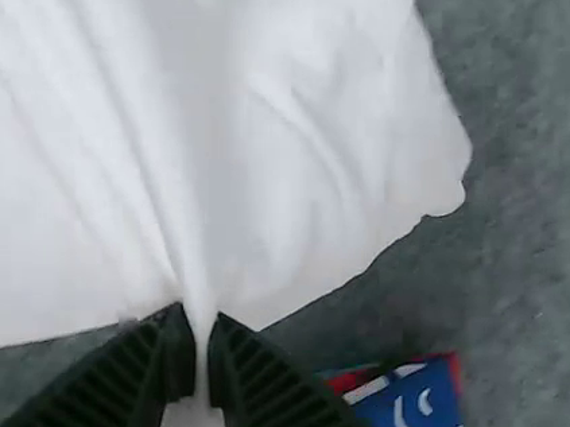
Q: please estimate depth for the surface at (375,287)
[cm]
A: Approximately 29.0 centimetres.
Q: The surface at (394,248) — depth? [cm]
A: Approximately 28.7 centimetres.
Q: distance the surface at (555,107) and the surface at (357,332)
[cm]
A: Approximately 14.1 centimetres.
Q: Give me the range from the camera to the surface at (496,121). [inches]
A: Approximately 11.3 inches.
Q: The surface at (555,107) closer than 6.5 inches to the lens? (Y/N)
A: N.
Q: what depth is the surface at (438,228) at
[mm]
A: Approximately 294 millimetres.
